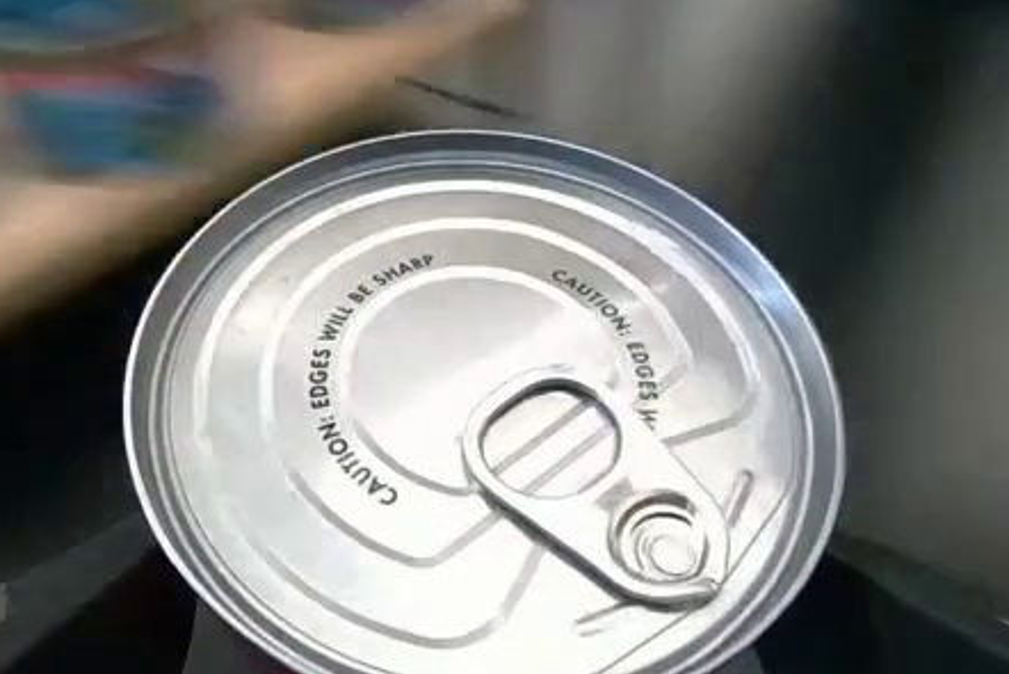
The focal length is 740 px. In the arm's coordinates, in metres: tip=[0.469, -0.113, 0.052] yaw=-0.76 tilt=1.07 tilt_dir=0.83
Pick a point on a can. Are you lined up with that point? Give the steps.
Can: at (489, 426)
Where the gripper would land, going straight down: (469, 526)
Gap right in the image ≈ 0.002 m
Gap up in the image ≈ -0.004 m
Image right, in the arm's axes = (cos(yaw), sin(yaw)) = (cos(-0.76), sin(-0.76)) = (0.725, -0.689)
Image up, in the arm's axes = (-sin(yaw), cos(yaw)) = (0.689, 0.725)
Move = gap right × image right + gap up × image up = 0.002 × (0.725, -0.689) + (-0.004) × (0.689, 0.725) = (-0.001, -0.004) m
Target = tip + move = (0.469, -0.113) + (-0.001, -0.004) = (0.468, -0.117) m
Length of the move = √((-0.001)² + (-0.004)²) = 0.004 m
Lined up (within 0.02 m)? 0.004 < 0.02, so yes
